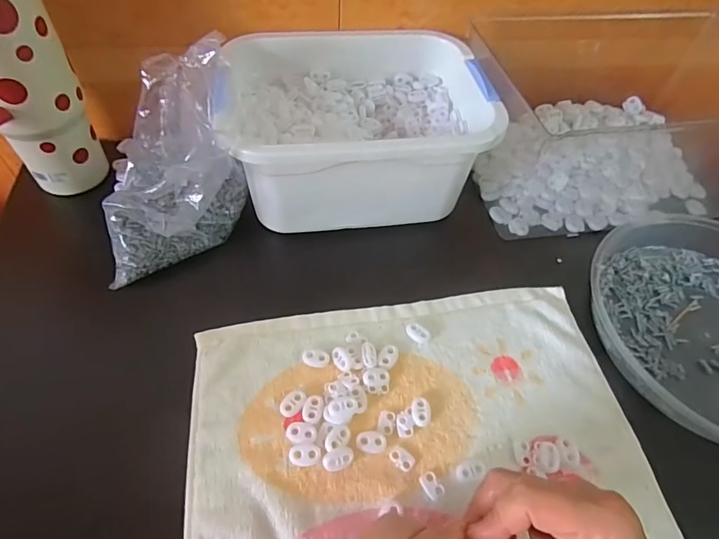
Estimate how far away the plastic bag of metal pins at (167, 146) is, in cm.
39.1
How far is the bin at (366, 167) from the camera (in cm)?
45.5
